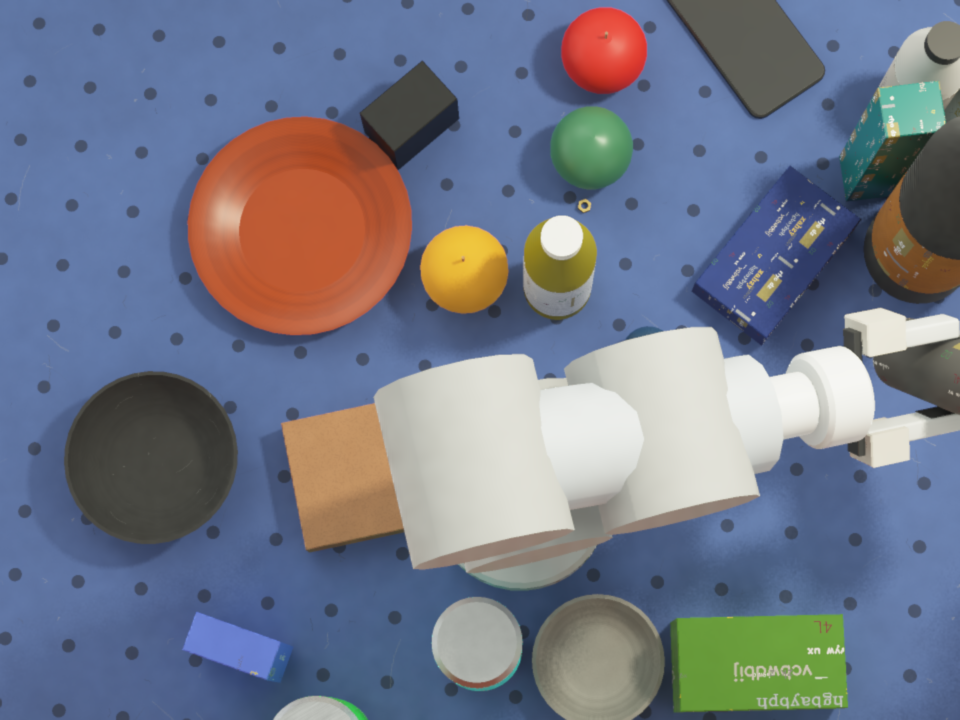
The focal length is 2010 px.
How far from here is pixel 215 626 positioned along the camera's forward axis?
1.499 m

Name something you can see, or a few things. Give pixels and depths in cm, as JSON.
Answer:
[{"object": "bottle", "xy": [559, 267], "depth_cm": 148.6}, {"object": "box", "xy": [890, 138], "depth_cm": 146.4}]

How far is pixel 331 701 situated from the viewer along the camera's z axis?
146.7 cm

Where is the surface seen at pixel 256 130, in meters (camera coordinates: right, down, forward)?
(-0.182, -0.187, 1.637)

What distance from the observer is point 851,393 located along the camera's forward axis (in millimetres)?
1360

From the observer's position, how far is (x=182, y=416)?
1610 mm

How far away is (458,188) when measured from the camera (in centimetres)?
164.7

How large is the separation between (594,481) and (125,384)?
0.467 meters

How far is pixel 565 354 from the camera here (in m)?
1.620

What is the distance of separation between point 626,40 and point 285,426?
1.345 ft

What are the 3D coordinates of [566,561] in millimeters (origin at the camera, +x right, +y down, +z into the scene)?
(67, 156, 1555)

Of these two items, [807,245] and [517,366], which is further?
[807,245]

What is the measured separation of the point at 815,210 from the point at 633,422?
1.257 feet

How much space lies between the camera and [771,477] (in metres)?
1.599

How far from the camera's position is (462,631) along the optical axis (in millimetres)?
1461

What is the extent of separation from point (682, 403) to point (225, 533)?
0.462 m

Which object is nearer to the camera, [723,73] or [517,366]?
[517,366]

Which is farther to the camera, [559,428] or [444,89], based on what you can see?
[444,89]
